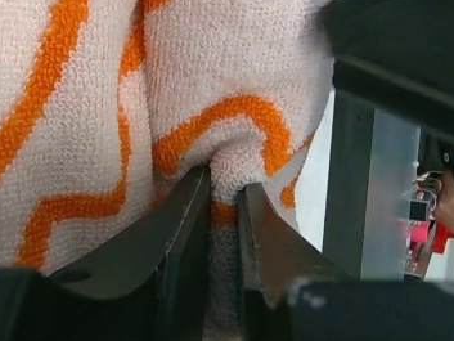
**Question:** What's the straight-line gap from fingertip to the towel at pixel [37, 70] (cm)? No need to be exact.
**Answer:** Approx. 7 cm

